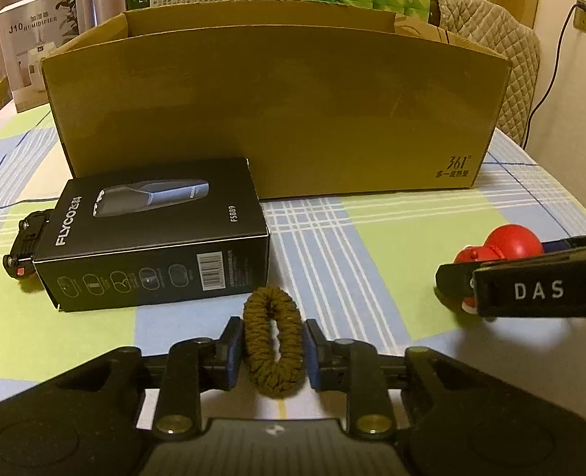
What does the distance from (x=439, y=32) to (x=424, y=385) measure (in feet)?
1.105

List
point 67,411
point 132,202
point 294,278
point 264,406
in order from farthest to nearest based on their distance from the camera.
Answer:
1. point 294,278
2. point 132,202
3. point 264,406
4. point 67,411

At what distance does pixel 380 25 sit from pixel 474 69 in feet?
0.670

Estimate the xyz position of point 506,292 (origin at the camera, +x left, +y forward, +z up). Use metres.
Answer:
(-0.079, 0.107, -0.019)

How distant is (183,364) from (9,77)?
1.822ft

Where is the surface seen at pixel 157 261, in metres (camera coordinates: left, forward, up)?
(0.065, 0.156, -0.011)

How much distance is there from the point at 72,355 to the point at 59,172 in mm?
208

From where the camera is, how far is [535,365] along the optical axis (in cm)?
15.6

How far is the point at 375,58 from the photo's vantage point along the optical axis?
185 millimetres

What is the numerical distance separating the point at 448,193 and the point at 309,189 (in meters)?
0.129

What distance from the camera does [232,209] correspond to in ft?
0.569

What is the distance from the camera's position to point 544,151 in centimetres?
74.7

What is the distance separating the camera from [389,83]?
0.199 meters

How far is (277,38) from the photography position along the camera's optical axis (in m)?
0.166

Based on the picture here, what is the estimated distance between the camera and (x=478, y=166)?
10.62 inches

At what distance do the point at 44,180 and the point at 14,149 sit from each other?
12.3 centimetres

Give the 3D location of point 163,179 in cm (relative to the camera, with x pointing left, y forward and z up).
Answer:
(7.7, 19.0, 3.5)

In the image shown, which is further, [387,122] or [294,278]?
[387,122]

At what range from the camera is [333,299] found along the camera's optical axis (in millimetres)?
189

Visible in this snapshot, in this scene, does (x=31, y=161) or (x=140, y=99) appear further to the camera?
(x=31, y=161)

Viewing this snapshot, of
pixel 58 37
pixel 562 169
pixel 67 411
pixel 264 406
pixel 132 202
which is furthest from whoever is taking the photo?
pixel 562 169

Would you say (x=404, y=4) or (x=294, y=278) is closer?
(x=294, y=278)

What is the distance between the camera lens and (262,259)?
172 mm
